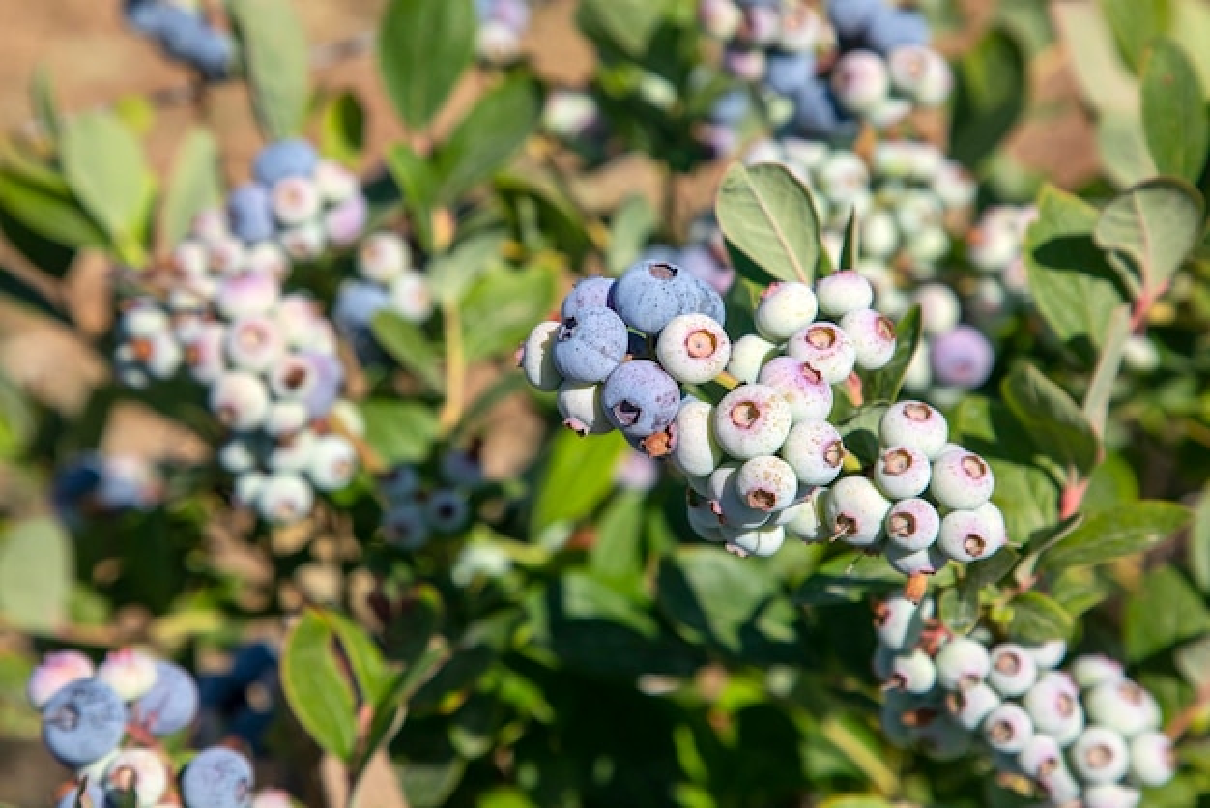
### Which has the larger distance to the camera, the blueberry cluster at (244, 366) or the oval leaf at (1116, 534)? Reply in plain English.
My answer is the blueberry cluster.

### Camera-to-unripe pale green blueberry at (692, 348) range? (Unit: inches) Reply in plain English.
It's roughly 12.6 inches from the lens.

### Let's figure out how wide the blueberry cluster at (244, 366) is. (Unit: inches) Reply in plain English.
Around 1.8 inches across.

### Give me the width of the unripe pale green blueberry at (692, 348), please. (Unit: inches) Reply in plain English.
My estimate is 0.4 inches.

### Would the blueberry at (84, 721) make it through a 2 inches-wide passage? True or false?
True

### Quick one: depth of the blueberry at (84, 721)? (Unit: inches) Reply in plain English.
Close to 15.2 inches.

